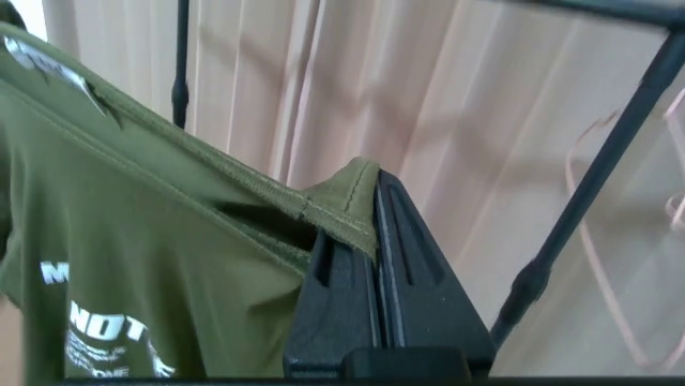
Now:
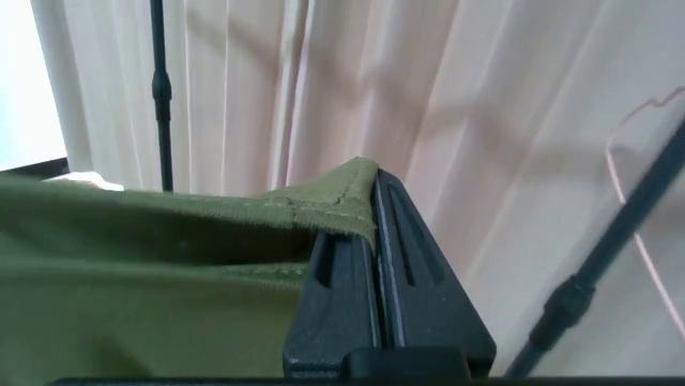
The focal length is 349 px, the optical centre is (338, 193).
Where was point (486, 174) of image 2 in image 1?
[467, 181]
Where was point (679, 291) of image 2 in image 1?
[631, 286]
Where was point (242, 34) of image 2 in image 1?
[252, 51]
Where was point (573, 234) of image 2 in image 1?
[542, 236]
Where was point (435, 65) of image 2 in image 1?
[424, 86]
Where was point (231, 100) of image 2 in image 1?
[239, 110]
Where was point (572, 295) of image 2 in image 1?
[533, 275]
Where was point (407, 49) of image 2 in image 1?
[400, 71]
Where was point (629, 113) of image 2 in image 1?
[586, 131]
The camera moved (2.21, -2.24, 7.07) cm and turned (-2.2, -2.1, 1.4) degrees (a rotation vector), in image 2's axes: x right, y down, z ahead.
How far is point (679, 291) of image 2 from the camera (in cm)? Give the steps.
Same point in image 1: (631, 286)
Lens distortion: too large to triangulate
Depth by eye ~ 56.2 cm
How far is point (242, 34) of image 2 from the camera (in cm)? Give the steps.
Same point in image 1: (252, 51)
Lens distortion: small
With the camera's turn undone = (252, 51) rotated by (2.2, 2.1, -1.4) degrees = (261, 38)
Parallax in x = 261 - 242 = 19 px
Pixels from centre = 261 - 338 = -77 px
Depth = (focal length * move right - pixels from centre * move ahead) / parallax = (349 * 2.21 - (-77) * 7.07) / 19 = (771.29 - (-544.39)) / 19 = 1315.68 / 19 = 69.2 cm
